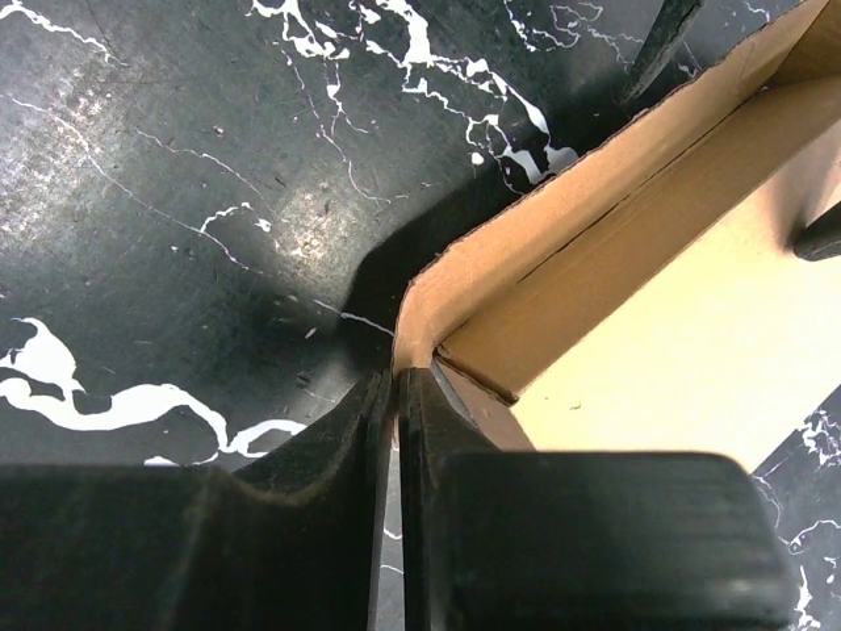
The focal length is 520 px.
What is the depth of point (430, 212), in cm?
17.1
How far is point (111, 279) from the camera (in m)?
0.141
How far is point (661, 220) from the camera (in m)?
0.168
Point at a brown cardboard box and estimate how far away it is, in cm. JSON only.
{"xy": [635, 308], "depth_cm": 14.7}
